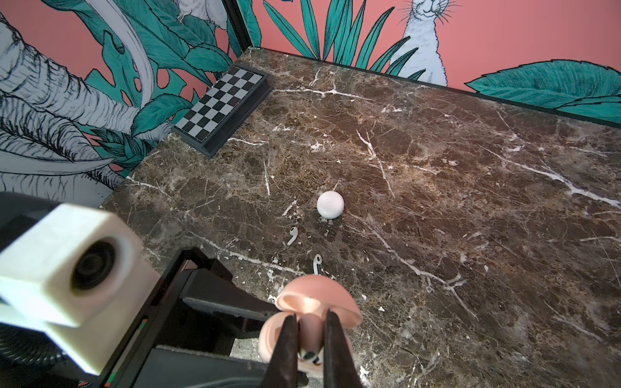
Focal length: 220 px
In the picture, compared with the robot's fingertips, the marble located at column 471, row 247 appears higher.
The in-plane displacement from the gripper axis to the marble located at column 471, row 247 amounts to 10.1 inches right and 4.8 inches down.
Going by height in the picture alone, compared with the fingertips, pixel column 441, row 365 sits lower.
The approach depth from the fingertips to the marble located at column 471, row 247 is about 8.1 inches.
